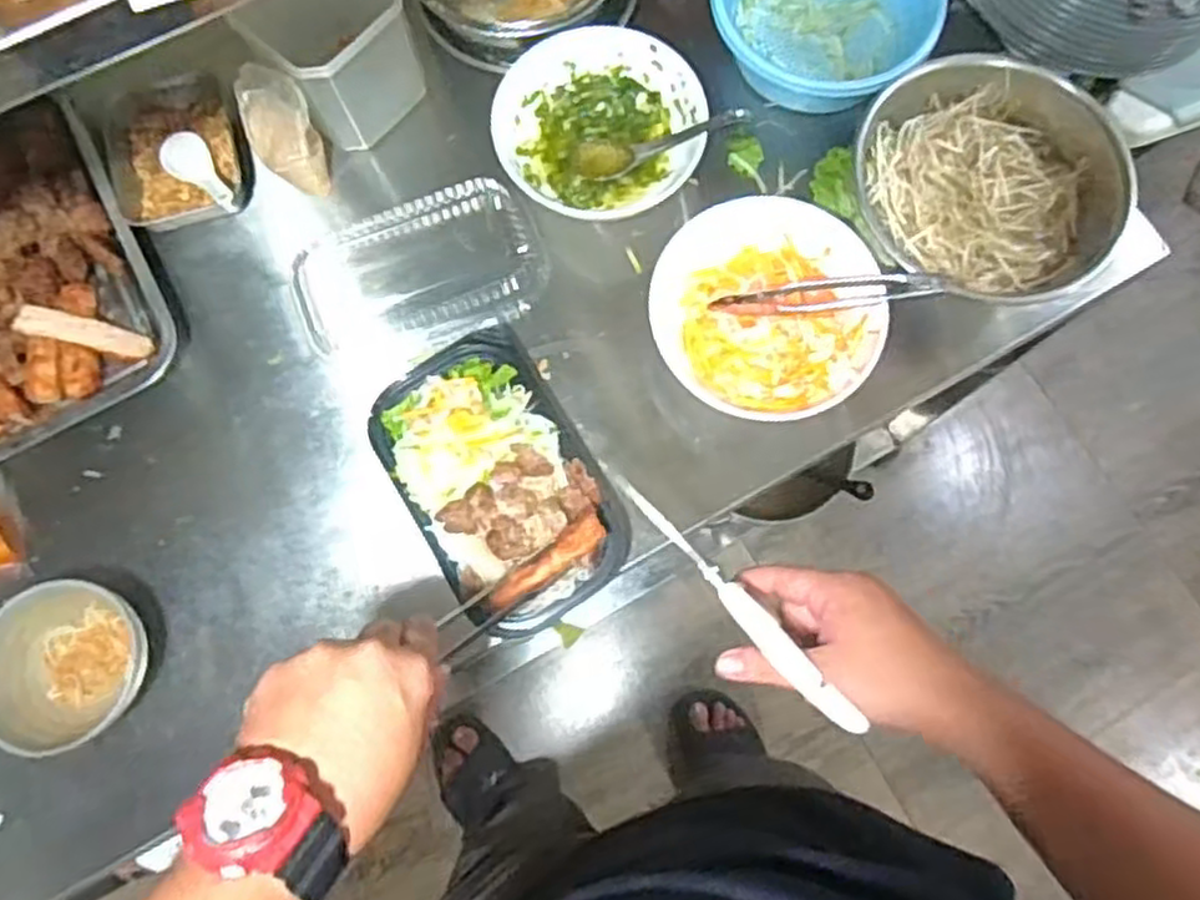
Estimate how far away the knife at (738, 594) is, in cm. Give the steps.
Edge pixels: (603, 463), (848, 733)
True size across the line of sight ~ 23.0 cm
Size in the image = sqrt((848 - 603)**2 + (733 - 463)**2) = 365 px
Focal length ~ 860 px
Depth = focal length * true size / size in the image = 860 * 23.0 / 365 = 54.2 cm
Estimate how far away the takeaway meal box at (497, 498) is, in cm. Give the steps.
Edge pixels: (419, 363), (568, 613)
True size across the line of sight ~ 22.7 cm
Size in the image = sqrt((568 - 419)**2 + (613 - 363)**2) = 291 px
Depth = focal length * true size / size in the image = 860 * 22.7 / 291 = 67.1 cm
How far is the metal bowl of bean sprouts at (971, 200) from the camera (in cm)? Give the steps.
Edge pixels: (856, 177), (1136, 177)
True size across the line of sight ~ 22.9 cm
Size in the image = 1136 - 856 = 280 px
Depth = focal length * true size / size in the image = 860 * 22.9 / 280 = 70.3 cm
